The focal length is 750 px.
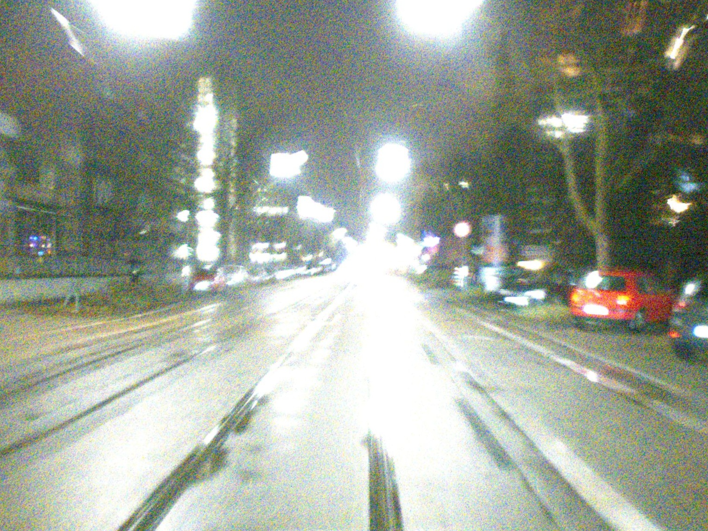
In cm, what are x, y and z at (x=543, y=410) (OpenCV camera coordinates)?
(205, 149, 807)

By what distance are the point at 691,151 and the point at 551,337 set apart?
1437cm

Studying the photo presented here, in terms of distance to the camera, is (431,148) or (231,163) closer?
(431,148)

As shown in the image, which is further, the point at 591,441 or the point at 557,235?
the point at 557,235

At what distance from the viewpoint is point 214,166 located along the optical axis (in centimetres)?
4766

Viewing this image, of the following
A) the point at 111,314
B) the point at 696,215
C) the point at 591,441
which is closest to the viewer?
the point at 591,441

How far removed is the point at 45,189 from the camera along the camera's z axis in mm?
46025

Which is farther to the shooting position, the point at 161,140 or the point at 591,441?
the point at 161,140

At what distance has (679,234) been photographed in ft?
93.1

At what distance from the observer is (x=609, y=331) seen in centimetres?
1809

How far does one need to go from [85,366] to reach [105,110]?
5660 centimetres

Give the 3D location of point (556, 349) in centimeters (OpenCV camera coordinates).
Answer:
(392, 155, 1444)

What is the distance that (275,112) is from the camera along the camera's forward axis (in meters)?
46.2

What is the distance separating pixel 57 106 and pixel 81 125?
4.58 meters

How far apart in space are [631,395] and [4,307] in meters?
23.8

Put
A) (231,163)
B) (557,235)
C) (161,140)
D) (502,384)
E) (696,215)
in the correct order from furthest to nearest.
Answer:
(231,163), (557,235), (161,140), (696,215), (502,384)

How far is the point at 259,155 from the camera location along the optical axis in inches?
1867

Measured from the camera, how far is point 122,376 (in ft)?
34.5

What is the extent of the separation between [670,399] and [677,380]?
1.73 m

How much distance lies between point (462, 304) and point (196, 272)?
1388 centimetres

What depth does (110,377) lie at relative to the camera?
34.5 ft

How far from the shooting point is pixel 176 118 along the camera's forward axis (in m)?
34.2

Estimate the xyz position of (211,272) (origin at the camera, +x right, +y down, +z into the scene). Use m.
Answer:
(-7.85, 0.38, 41.85)
